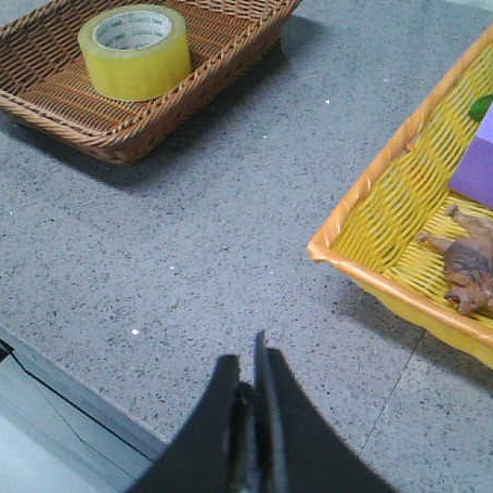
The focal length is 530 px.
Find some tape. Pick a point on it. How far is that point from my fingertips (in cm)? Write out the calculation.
Where the fingertips would meet: pixel (255, 393), depth: about 11.7 cm
Tape: pixel (134, 51), depth: about 52.2 cm
Ahead = object depth - fingertip depth = 52.2 - 11.7 = 40.5 cm
Right of the fingertips: about -10.7 cm
Down from the fingertips: about -22.3 cm
Distance = sqrt(ahead^2 + right^2 + down^2) = sqrt(40.5^2 + (-10.7)^2 + (-22.3)^2) = 47.5 cm
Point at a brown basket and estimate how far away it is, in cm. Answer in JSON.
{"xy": [26, 67], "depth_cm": 58.5}
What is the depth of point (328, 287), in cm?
40.6
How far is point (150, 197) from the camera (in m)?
0.483
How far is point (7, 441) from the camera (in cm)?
119.4
